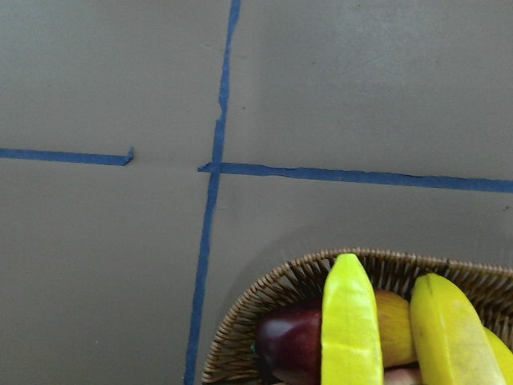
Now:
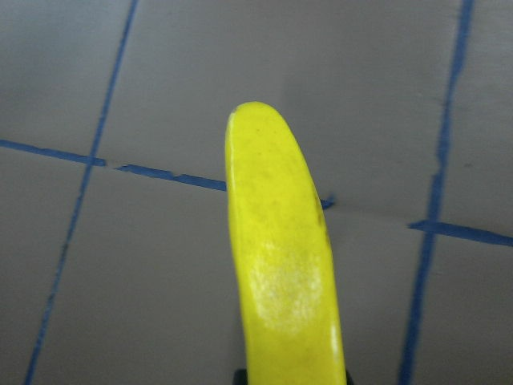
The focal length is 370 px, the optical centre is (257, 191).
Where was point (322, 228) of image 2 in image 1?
moved
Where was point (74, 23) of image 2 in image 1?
out of view
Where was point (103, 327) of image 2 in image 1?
out of view
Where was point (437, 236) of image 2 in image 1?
[220, 175]
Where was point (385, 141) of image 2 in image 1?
[176, 92]
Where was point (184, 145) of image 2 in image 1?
out of view
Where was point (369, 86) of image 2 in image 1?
[160, 39]
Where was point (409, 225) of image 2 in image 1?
[198, 169]
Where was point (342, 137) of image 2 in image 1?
[139, 91]
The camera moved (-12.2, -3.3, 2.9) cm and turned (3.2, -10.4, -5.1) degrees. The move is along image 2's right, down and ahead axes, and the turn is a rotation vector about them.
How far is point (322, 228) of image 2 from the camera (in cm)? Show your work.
Same point in image 1: it moved, so can't triangulate
Depth by eye ≈ 14.1 cm
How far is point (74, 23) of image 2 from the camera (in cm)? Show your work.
Same point in image 1: out of view, so can't triangulate
Depth by eye ≈ 53.3 cm
